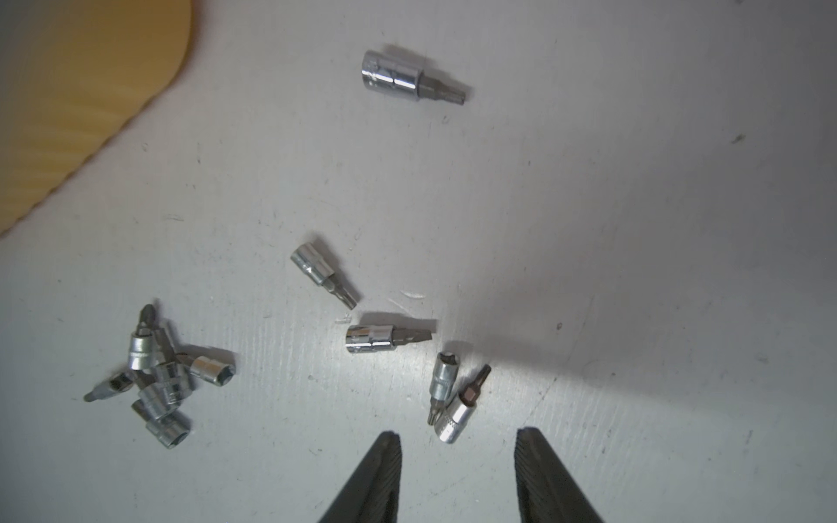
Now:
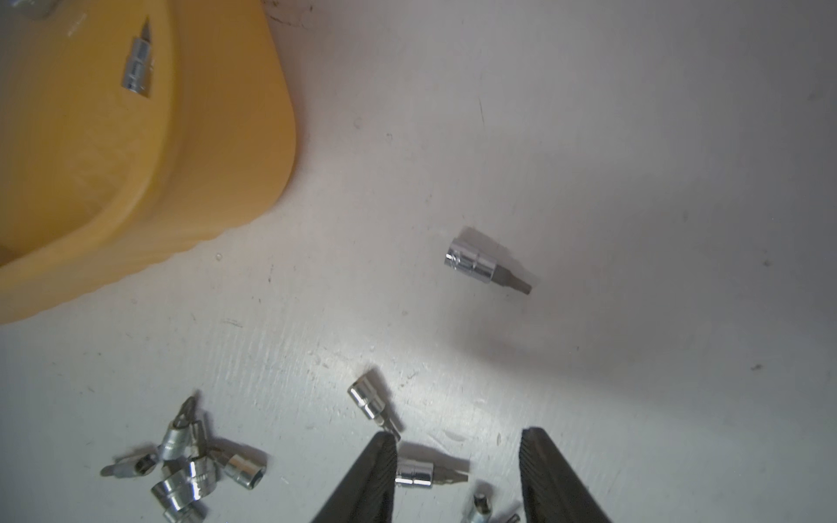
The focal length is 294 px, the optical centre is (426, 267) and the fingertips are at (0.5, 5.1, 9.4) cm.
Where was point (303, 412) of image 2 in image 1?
[259, 300]
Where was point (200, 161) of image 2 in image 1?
out of view
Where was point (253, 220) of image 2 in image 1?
[168, 93]
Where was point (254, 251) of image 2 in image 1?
[178, 132]
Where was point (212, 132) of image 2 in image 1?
out of view
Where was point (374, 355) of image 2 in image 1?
[317, 221]
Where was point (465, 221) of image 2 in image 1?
[385, 38]
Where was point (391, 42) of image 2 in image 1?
out of view
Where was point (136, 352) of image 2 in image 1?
[91, 271]
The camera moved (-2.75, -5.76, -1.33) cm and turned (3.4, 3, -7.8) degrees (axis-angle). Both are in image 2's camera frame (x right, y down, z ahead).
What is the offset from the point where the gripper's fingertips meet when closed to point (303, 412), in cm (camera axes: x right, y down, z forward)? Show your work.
Match in image 1: (259, 300)
Lens distortion: small
Corrected for the turn = (259, 300) rotated by (-3.4, -3, 7.8) degrees = (233, 294)
Disparity in y = 294 − 412 = -118 px
Pixels from centre = 294 − 267 = 27 px
Depth = (focal length × move down − pixels from centre × move ahead) ÷ disparity = (294 × (-5.76) − 27 × (-1.33)) ÷ (-118) = (-1693.44 − (-35.91)) ÷ (-118) = -1657.53 ÷ (-118) = 14.0 cm
Right of the camera ≈ -5.9 cm
Down from the camera ≈ 6.5 cm
Offset = (right, down, depth) − fingertips = (-5.9, 6.5, 14.0) − (0.5, 5.1, 9.4) = (-6.4, 1.4, 4.6) cm
If I closed now, would that point be between the fingertips? no
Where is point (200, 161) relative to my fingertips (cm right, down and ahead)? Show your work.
Match in image 1: out of view, so can't triangulate
Depth ≈ 8.3 cm
Right of the camera ≈ -6.5 cm
Down from the camera ≈ -2.8 cm
Offset = (right, down, depth) − fingertips = (-6.5, -2.8, 8.3) − (0.5, 5.1, 9.4) = (-7.0, -7.9, -1.1) cm
If I closed now, would that point be between the fingertips? no
